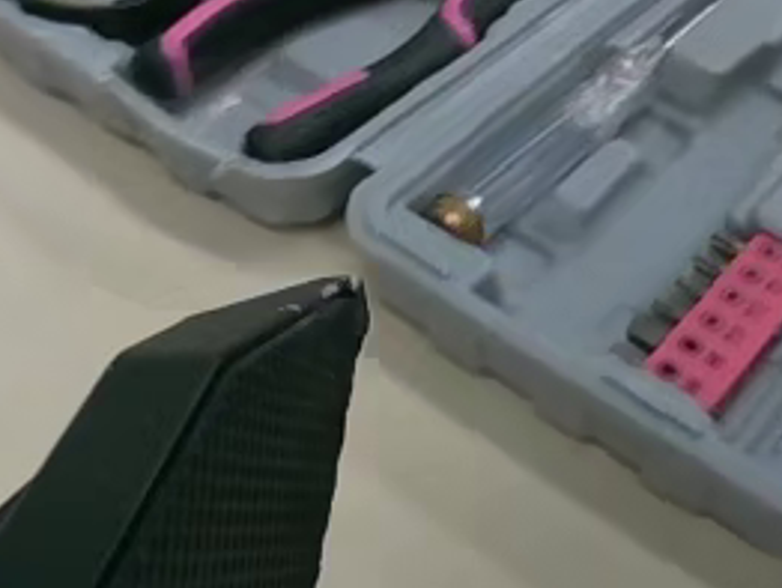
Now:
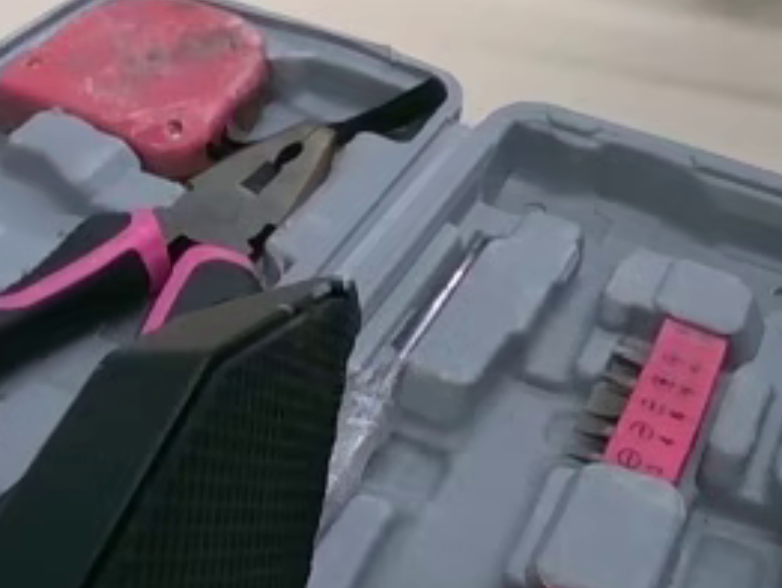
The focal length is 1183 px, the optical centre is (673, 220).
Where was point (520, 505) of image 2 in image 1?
[749, 177]
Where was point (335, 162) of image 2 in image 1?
out of view
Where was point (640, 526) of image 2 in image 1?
out of view
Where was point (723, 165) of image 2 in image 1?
out of view
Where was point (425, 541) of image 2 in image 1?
[664, 186]
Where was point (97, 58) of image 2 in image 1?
out of view
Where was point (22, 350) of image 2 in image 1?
out of view
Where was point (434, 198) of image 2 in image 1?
out of view
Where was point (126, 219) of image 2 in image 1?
out of view
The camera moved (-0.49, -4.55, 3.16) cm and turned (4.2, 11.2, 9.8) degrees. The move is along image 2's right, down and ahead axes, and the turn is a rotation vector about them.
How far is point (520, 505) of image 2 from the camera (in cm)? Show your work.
Match in image 1: (749, 177)
Lens distortion: small
Without the rotation = (749, 177) rotated by (-4.2, -11.2, -9.8) degrees = (517, 271)
Shift in y = 271 − 505 = -234 px
Pixels from centre = 271 − 220 = 51 px
Depth = (focal length × move down − pixels from centre × move ahead) ÷ shift = (1183 × (-4.55) − 51 × 3.16) ÷ (-234) = (-5382.65 − 161.16) ÷ (-234) = -5543.81 ÷ (-234) = 23.7 cm
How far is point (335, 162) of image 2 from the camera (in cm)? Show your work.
Match in image 1: out of view, so can't triangulate
Estimated depth ≈ 30.6 cm
